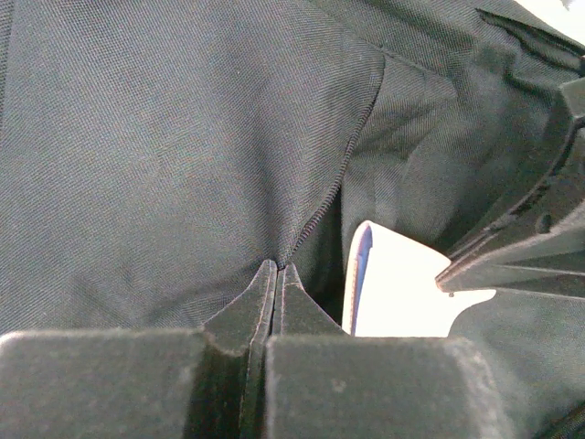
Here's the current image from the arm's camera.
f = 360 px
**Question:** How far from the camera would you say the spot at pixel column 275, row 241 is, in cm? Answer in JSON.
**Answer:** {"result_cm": 16.1}

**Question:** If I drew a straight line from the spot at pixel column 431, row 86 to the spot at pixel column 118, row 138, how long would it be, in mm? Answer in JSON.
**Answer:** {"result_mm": 155}

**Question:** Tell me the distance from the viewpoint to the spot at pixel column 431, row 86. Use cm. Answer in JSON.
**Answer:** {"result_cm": 18.7}

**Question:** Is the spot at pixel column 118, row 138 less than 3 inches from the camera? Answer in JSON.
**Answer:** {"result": false}

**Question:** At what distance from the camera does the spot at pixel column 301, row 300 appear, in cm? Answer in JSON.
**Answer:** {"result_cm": 10.0}

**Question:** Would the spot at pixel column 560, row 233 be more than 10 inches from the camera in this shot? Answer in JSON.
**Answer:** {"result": false}

